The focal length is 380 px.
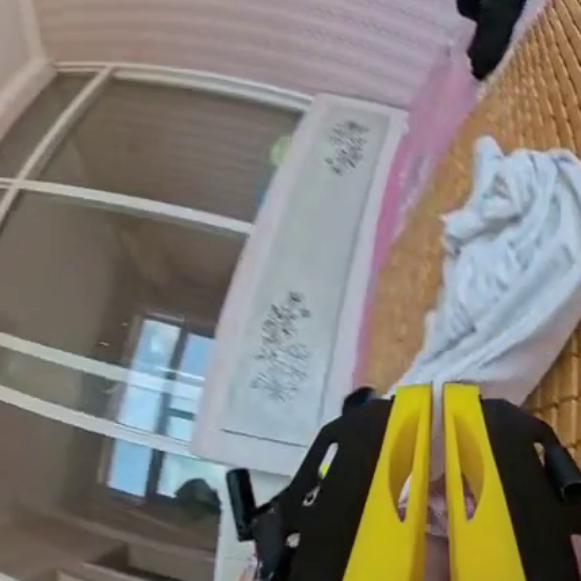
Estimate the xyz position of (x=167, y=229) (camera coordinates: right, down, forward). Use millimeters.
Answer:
(-588, -297, 1845)

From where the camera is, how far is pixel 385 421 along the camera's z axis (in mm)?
92

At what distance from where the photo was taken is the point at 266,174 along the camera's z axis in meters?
1.950

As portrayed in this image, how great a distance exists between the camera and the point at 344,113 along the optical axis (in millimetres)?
1886

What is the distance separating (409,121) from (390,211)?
1.997 feet

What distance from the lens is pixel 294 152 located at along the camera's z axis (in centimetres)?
178.9

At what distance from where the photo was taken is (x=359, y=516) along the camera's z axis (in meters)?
0.066

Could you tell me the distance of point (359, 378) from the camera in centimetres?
118.7

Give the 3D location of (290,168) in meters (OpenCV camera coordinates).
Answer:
(-0.022, -0.545, 1.744)

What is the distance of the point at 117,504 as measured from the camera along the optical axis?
1.438 m

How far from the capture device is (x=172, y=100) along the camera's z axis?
2.142 m

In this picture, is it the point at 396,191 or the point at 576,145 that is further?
the point at 396,191

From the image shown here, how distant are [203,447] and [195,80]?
186.9 cm

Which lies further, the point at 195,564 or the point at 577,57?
the point at 195,564

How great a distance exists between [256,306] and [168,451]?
654 millimetres

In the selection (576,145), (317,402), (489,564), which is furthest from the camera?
(317,402)

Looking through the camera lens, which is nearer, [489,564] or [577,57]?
[489,564]

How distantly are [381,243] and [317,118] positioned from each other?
32.92 inches

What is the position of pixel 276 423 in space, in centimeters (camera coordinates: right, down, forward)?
(-6.1, 43.8, 125.8)

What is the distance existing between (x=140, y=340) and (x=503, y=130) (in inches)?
60.93

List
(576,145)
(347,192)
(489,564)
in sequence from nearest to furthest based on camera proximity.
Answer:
(489,564) → (576,145) → (347,192)

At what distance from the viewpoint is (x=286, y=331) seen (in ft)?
4.593

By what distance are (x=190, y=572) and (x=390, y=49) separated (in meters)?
2.375
